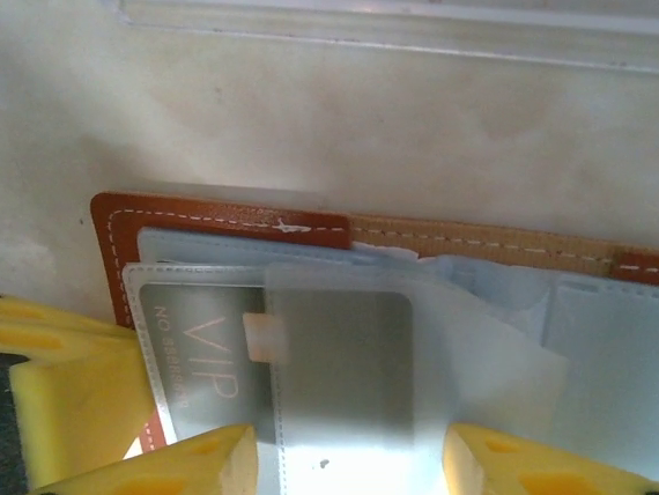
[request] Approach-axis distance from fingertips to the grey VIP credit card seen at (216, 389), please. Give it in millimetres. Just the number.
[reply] 7
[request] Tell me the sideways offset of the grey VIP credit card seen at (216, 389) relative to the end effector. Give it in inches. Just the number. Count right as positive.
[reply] -1.1
